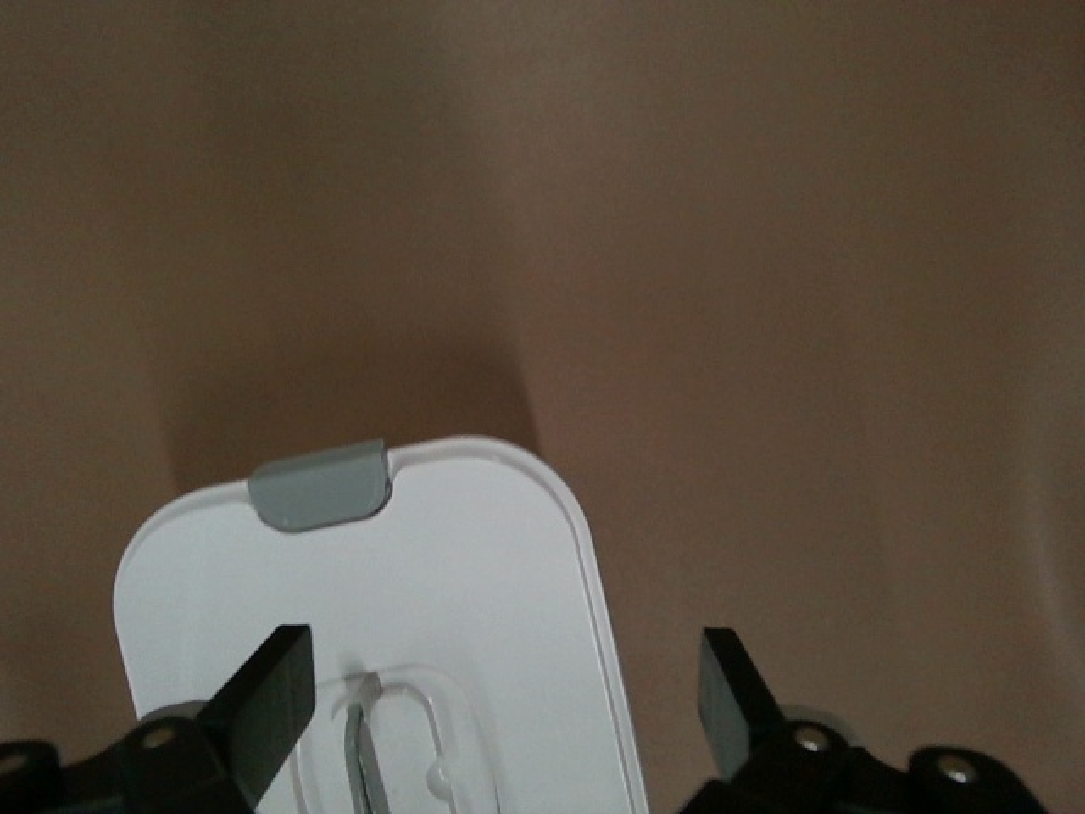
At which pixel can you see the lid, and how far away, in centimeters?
(x=456, y=545), 31 cm
